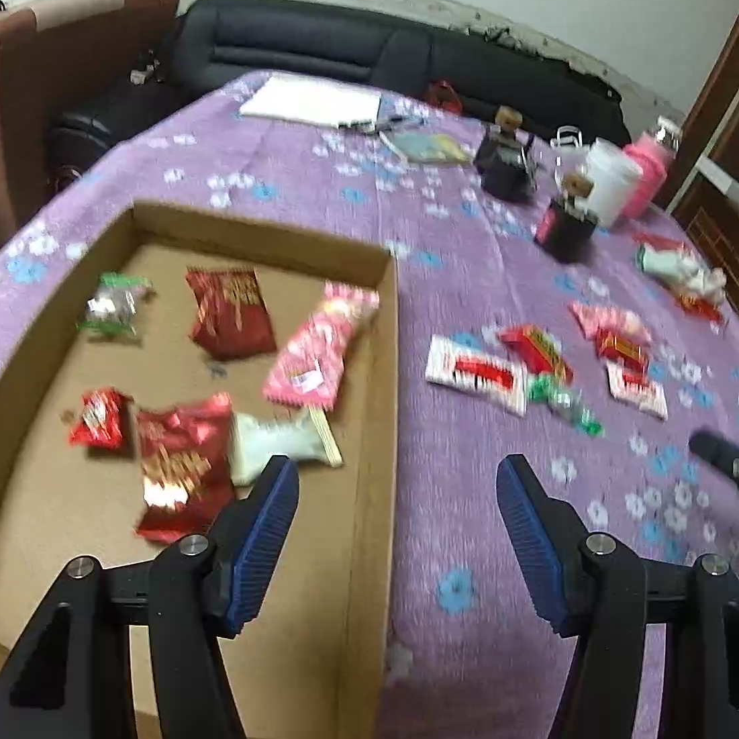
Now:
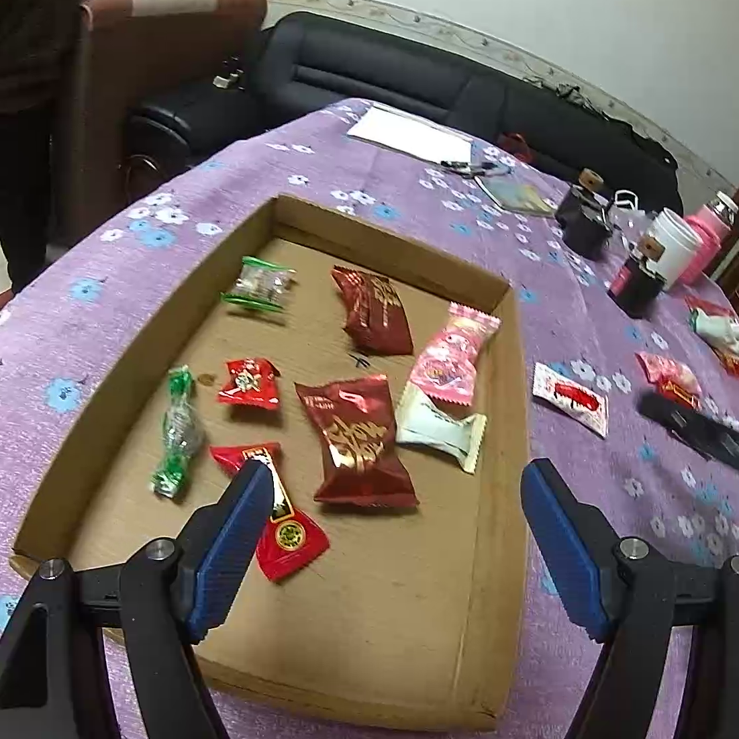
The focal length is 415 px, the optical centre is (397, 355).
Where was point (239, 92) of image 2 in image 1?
[158, 84]
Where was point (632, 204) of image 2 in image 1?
[576, 140]
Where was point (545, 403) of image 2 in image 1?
[441, 386]
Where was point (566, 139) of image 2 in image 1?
[499, 82]
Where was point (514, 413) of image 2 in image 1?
[381, 409]
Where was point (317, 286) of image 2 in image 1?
[178, 294]
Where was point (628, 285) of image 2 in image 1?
[553, 230]
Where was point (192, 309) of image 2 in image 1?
[49, 347]
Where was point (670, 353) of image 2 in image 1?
[612, 300]
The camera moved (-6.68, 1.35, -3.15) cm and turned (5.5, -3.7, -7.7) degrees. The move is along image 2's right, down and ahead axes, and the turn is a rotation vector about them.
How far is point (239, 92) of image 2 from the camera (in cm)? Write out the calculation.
In image 1: (158, 84)
Lens distortion: too large to triangulate
Estimated depth ≈ 120.2 cm
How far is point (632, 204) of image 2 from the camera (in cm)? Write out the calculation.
In image 1: (576, 140)
Lens distortion: too large to triangulate
Estimated depth ≈ 136.3 cm
